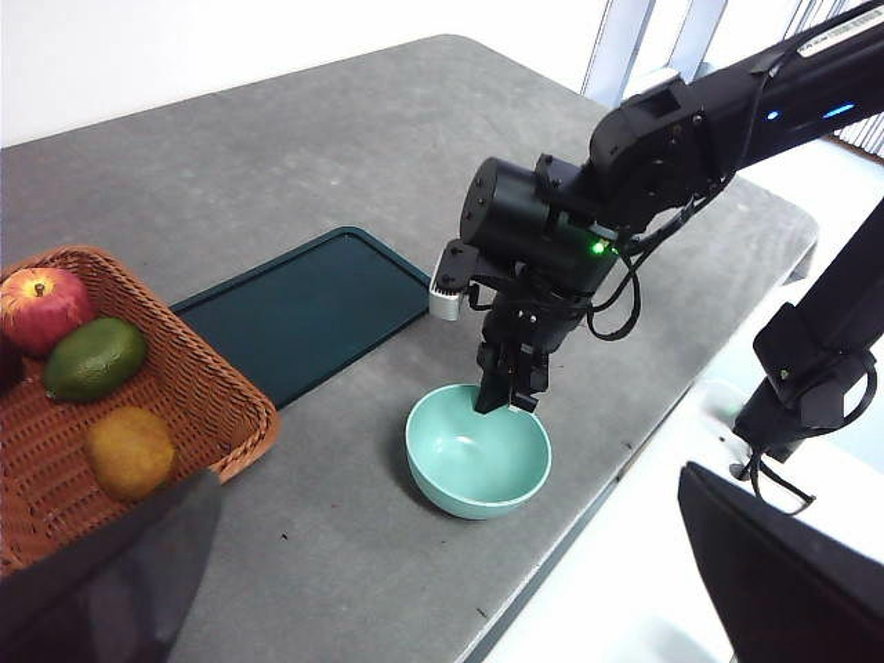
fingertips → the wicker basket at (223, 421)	42.9 cm
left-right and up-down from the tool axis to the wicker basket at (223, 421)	left 18.6 cm; down 17.5 cm
